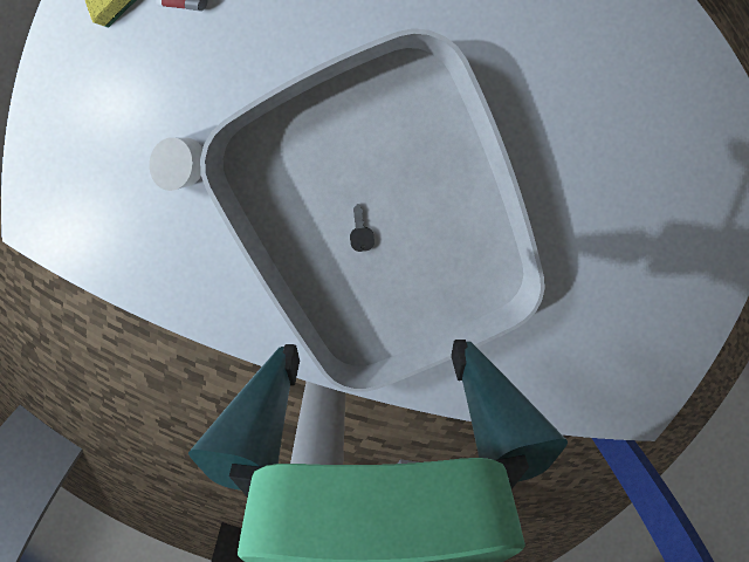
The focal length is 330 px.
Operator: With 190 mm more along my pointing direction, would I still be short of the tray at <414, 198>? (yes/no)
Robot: No
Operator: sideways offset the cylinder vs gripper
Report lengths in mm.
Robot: For the cylinder: 155 mm to the left.
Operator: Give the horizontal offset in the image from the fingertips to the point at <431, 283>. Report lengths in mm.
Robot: 52 mm to the right to line up with the point at <431, 283>.
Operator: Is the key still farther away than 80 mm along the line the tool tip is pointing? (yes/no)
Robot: Yes
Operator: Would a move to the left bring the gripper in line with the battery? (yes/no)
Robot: Yes
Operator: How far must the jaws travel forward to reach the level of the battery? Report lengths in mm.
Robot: About 154 mm along the axis.
